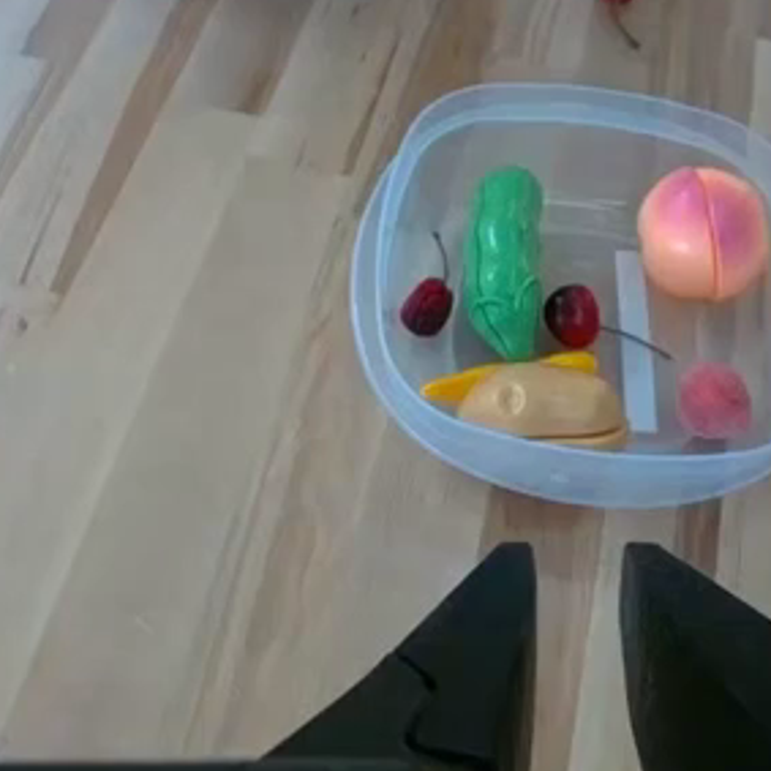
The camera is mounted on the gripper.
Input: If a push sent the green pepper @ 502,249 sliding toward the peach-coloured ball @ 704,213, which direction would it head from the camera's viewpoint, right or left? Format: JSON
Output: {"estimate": "right"}
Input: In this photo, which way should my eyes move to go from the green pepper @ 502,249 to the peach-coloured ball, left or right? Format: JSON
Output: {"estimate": "right"}
